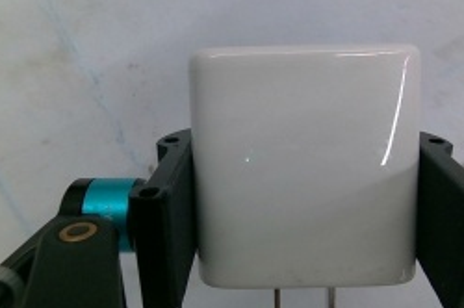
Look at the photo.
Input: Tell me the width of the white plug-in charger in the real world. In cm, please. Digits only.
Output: 4.9
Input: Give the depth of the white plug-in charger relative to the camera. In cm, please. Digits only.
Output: 8.6
